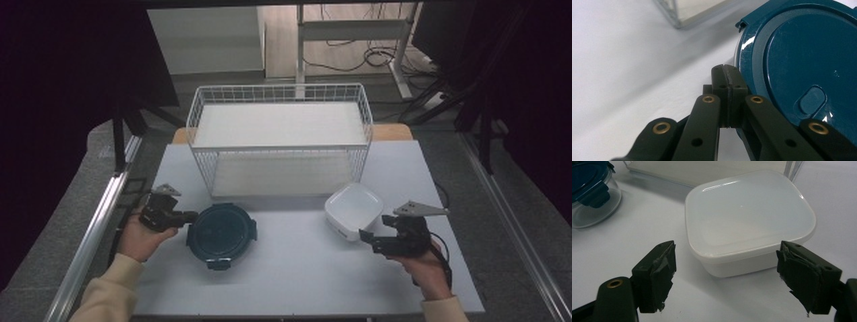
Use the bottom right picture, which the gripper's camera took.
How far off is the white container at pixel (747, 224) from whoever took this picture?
About 14.2 centimeters
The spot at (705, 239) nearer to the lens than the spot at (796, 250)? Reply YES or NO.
NO
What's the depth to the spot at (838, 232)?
About 19.1 centimeters
